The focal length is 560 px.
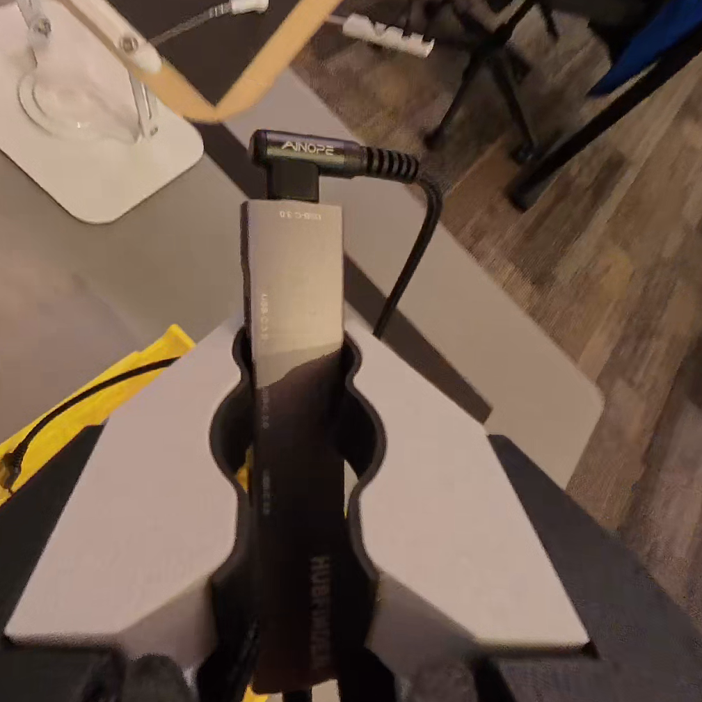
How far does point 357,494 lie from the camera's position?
0.271 ft

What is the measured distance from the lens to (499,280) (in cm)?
179.9

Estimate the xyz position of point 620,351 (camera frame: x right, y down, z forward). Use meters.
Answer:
(0.873, 0.012, 1.946)

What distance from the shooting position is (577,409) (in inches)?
27.49

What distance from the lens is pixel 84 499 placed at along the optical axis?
0.076 meters

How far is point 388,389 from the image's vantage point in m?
0.105

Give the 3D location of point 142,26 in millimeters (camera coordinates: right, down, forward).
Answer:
(-141, -214, 370)

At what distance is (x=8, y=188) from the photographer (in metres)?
0.463

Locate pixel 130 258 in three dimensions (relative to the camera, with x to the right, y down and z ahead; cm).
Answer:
(-20.2, -8.2, 49.5)

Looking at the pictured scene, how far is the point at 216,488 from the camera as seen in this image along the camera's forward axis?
0.264 ft

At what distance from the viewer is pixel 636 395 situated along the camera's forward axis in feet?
6.236

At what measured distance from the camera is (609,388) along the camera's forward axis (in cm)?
185.3
